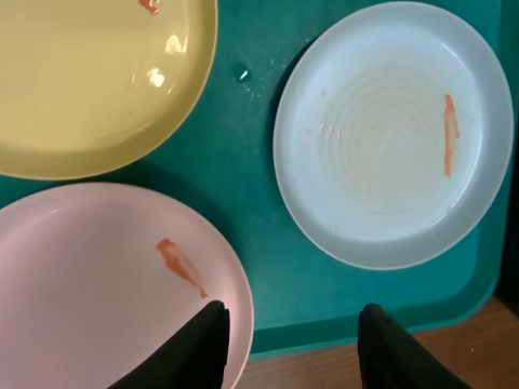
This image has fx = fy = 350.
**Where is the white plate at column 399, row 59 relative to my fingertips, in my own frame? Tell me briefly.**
7.5 cm right, 4.9 cm up and 19.7 cm forward to get there.

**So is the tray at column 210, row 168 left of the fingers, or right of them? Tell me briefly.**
Left for the tray at column 210, row 168.

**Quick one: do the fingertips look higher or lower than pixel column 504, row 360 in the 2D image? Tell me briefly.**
In the 2D image, the fingertips appear higher than pixel column 504, row 360.

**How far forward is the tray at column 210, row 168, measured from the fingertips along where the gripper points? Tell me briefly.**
Roughly 15.2 cm.

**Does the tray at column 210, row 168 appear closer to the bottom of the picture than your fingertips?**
No.

